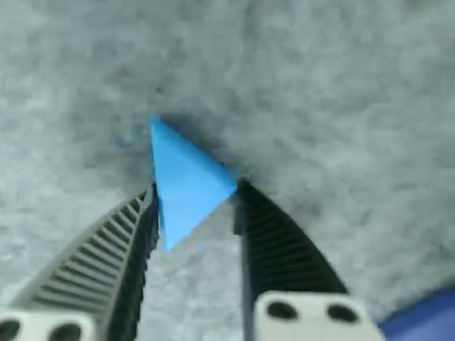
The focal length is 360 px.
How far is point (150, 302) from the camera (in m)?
0.136
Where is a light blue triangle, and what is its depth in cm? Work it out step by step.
Location: (184, 182)
Edges: (156, 184), (235, 176)
Size in pixels = √((235 − 156)² + (184 − 176)²) = 79 px
True size ≈ 2.5 cm
Distance from the camera = focal length × true size ÷ size in pixels = 360 × 2.5 ÷ 79 = 11.4 cm
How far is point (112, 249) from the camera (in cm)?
9.3
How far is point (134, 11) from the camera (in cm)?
9.0
